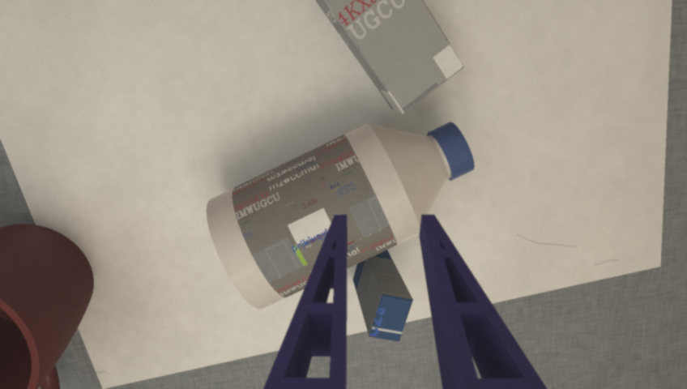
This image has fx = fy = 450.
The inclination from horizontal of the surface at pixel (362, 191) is 19°.
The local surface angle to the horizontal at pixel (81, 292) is 83°.
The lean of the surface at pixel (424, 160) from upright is 47°.
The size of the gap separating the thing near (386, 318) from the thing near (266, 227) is 0.9 cm.
